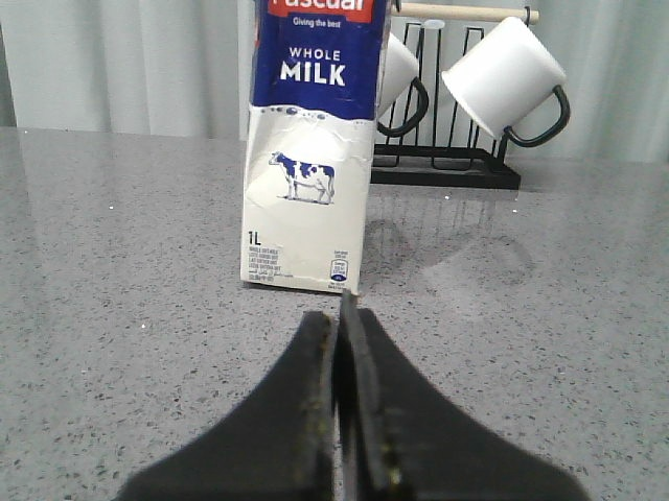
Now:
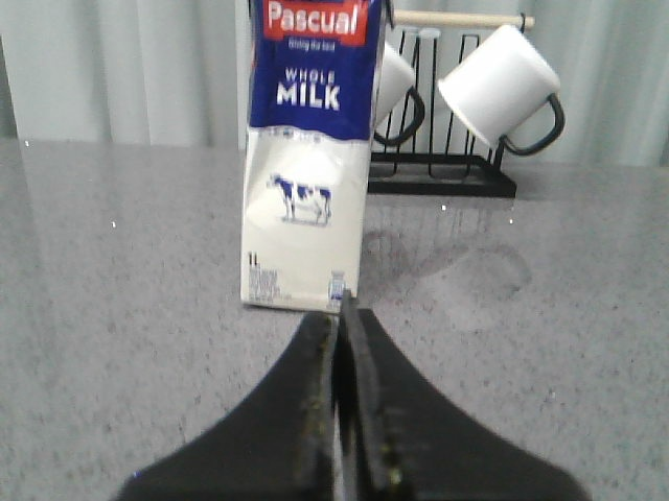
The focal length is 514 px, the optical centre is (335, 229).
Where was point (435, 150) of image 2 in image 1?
[438, 143]
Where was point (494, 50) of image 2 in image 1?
[499, 42]
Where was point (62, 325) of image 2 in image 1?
[56, 300]
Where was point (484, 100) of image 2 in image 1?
[489, 89]
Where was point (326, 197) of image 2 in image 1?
[330, 175]
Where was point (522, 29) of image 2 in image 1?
[527, 22]
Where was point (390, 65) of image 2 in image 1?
[394, 53]
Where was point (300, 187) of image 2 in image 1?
[303, 164]
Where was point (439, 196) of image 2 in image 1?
[442, 187]
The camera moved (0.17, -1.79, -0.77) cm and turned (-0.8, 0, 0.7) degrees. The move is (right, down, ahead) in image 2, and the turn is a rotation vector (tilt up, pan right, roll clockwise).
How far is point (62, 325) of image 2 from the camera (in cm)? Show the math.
Same point in image 1: (56, 300)
Lens distortion: small
Without the rotation = (56, 300) rotated by (0.8, 0, -0.7) degrees = (57, 296)
Shift in y = 296 - 325 = -29 px
Pixels from centre = 296 - 229 = 67 px
Depth = (focal length · move down - pixels from centre · move ahead) / shift = (514 · (-1.79) - 67 · (-0.77)) / (-29) = (-920.06 - (-51.59)) / (-29) = -868.47 / (-29) = 29.9 cm
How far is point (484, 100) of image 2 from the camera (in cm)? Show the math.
Same point in image 1: (489, 89)
Lens distortion: small
Without the rotation = (489, 89) rotated by (0.8, 0, -0.7) degrees = (488, 79)
Shift in y = 79 - 100 = -21 px
Pixels from centre = 79 - 229 = -150 px
Depth = (focal length · move down - pixels from centre · move ahead) / shift = (514 · (-1.79) - (-150) · (-0.77)) / (-21) = (-920.06 - 115.5) / (-21) = -1035.56 / (-21) = 49.3 cm
